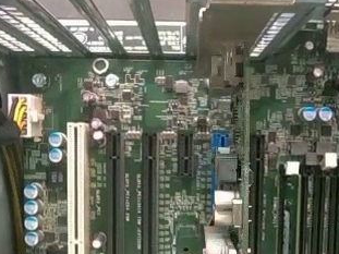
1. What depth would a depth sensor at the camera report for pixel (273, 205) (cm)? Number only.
24.9
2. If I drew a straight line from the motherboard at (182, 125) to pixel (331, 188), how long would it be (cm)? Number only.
9.5
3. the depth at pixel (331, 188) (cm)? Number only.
24.4
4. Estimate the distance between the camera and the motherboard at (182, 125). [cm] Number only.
25.4
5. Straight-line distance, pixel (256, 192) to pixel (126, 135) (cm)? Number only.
8.4
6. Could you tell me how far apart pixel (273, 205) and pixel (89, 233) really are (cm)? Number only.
11.0
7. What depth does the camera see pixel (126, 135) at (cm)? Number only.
25.4
